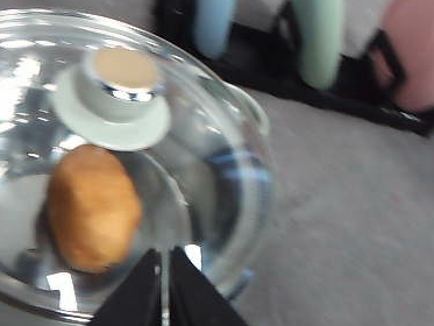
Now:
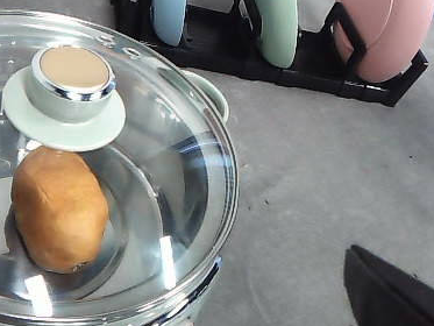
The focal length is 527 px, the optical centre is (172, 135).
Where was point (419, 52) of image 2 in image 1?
out of view
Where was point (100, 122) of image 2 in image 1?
[144, 124]
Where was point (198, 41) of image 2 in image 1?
[235, 57]
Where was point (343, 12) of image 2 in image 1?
[385, 39]
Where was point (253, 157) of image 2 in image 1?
[282, 175]
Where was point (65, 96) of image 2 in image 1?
[114, 94]
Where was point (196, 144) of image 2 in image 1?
[232, 156]
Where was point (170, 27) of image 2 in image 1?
[212, 40]
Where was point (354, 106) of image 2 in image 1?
[388, 133]
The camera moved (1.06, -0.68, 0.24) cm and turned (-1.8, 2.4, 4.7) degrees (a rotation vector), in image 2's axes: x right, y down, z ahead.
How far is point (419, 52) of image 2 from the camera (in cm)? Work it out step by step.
In image 1: out of view, so can't triangulate
Depth by eye ≈ 72.2 cm
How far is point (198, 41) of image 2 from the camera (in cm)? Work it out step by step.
In image 1: (235, 57)
Lens distortion: small
With the camera's turn undone = (235, 57) rotated by (1.8, -2.4, -4.7) degrees = (206, 36)
Shift in x = 206 − 198 = 8 px, too small to triangulate
Depth by eye ≈ 68.8 cm
